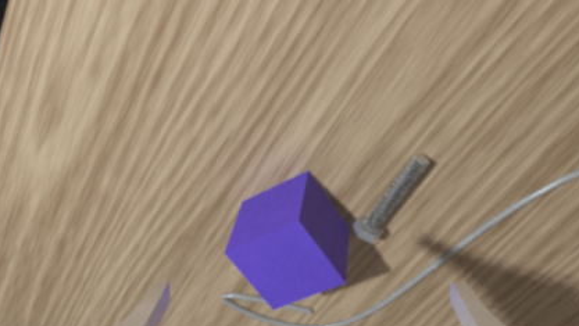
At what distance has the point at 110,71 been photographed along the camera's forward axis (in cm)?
24.8

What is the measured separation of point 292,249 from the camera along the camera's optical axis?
0.776ft

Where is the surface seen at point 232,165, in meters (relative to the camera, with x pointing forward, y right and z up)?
(0.266, -0.027, -0.001)

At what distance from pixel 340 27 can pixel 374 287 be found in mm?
144

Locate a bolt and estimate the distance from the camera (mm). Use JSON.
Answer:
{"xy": [389, 200], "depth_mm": 253}

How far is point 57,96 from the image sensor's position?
0.258 metres

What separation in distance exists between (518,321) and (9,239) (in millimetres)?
283

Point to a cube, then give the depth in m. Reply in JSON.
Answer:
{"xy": [290, 242], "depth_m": 0.235}

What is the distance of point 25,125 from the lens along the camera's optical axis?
0.269m

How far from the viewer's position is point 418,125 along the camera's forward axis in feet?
0.791

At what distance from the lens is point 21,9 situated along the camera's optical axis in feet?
0.781

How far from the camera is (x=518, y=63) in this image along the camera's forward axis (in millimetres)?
221

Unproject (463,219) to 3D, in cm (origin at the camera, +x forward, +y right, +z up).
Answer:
(26.4, 8.4, -2.8)

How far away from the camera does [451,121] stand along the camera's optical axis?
23.8cm

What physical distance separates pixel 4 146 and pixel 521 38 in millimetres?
243
